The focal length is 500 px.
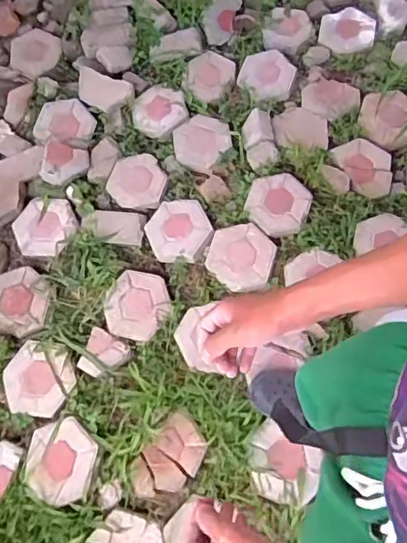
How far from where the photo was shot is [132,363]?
1.518 metres

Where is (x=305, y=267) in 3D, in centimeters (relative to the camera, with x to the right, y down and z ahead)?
(30.4, -3.3, 153.6)

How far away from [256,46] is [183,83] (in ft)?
1.039

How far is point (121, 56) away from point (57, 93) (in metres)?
0.281

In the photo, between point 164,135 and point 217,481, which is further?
point 164,135

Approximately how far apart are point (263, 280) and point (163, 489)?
0.611 m

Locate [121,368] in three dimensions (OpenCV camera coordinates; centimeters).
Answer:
(-23.8, 25.7, 151.3)

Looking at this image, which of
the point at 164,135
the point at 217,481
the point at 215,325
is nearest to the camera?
the point at 215,325

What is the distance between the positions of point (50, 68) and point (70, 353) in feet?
3.508

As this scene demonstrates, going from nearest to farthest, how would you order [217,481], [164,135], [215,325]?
[215,325]
[217,481]
[164,135]

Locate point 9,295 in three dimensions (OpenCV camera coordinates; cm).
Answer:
(-59.0, 5.4, 154.3)

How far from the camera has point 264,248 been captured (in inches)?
60.99

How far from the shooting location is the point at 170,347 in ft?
5.062

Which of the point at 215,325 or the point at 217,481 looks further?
the point at 217,481

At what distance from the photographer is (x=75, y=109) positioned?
1.689m

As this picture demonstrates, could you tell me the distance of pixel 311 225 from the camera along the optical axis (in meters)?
1.554

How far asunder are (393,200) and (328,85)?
1.578 feet

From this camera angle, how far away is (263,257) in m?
1.541

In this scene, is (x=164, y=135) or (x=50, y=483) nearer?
(x=50, y=483)

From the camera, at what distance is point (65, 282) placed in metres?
1.569

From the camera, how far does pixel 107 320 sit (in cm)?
154.5

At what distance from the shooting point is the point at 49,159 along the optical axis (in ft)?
5.406

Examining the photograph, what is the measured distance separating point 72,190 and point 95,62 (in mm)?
543
